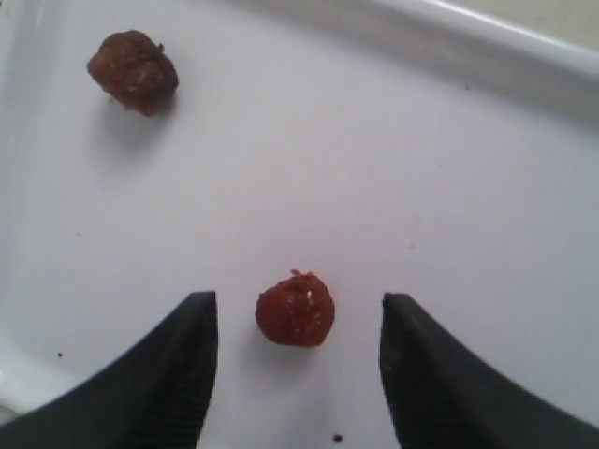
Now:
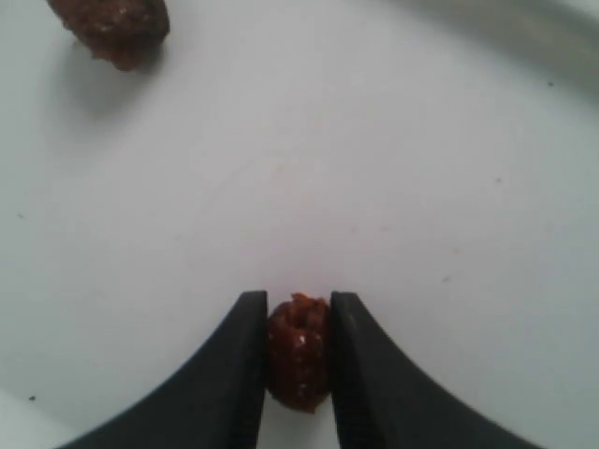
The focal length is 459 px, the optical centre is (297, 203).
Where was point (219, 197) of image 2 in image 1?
[227, 204]
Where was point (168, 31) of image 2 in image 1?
[177, 84]
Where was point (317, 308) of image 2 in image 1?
[308, 278]
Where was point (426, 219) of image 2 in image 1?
[386, 201]
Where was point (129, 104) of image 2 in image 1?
[153, 141]
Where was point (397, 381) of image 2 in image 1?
on the gripper
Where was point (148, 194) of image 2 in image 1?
[173, 207]
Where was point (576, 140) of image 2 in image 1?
[489, 128]
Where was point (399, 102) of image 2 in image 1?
[353, 115]
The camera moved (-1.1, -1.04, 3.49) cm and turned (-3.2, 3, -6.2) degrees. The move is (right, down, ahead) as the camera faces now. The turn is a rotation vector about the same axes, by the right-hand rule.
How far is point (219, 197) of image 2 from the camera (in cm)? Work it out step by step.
Match in image 1: (227, 204)
Lens distortion: small
Without the rotation = (227, 204) rotated by (3.2, -3, 6.2) degrees = (204, 169)
Parallax in y = 169 - 197 = -28 px
Pixels from centre = 169 - 203 = -34 px
Depth = (focal length × move down - pixels from centre × move ahead) / parallax = (459 × (-1.04) - (-34) × 3.49) / (-28) = (-477.36 - (-118.66)) / (-28) = -358.7 / (-28) = 12.8 cm
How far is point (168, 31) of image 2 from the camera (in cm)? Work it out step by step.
Match in image 1: (177, 84)
Lens distortion: small
Without the rotation = (177, 84) rotated by (3.2, -3, 6.2) degrees = (164, 40)
Parallax in y = 40 - 31 = 9 px, too small to triangulate
Depth ≈ 11.2 cm
